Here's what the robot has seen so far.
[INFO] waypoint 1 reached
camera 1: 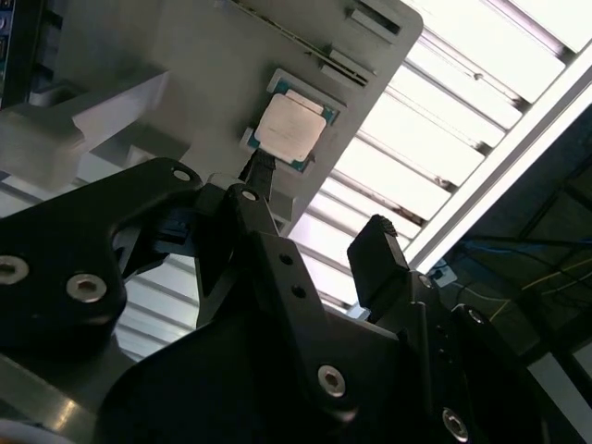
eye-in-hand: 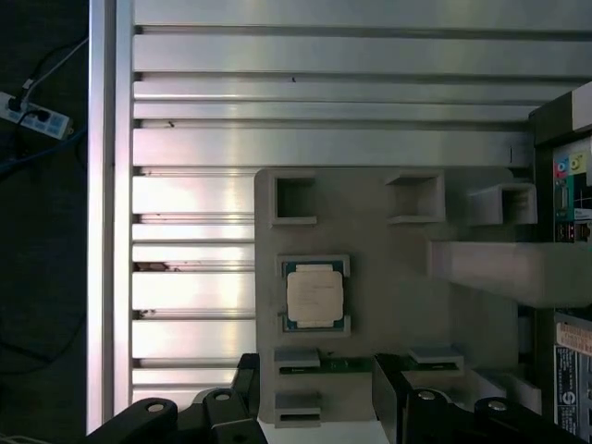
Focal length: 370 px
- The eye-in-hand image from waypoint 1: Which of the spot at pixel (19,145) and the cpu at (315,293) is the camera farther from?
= spot at pixel (19,145)
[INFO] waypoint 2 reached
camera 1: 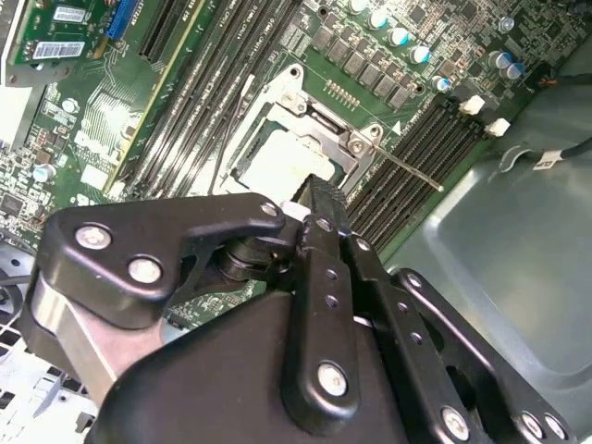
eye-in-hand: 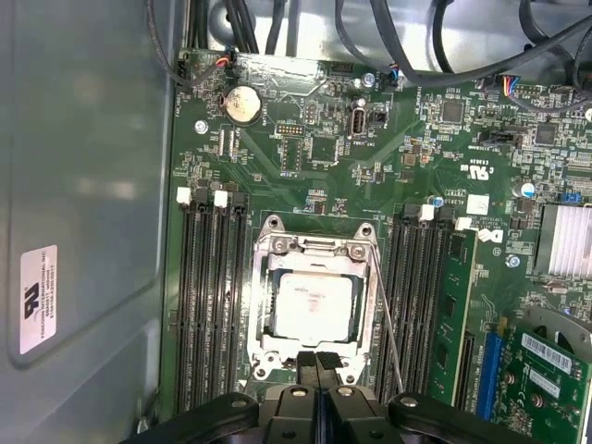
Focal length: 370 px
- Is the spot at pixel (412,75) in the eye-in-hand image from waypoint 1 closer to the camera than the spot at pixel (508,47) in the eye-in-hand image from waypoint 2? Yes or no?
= no
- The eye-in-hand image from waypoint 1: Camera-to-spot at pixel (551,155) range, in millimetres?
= 292
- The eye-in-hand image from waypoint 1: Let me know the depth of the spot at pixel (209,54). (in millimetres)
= 306
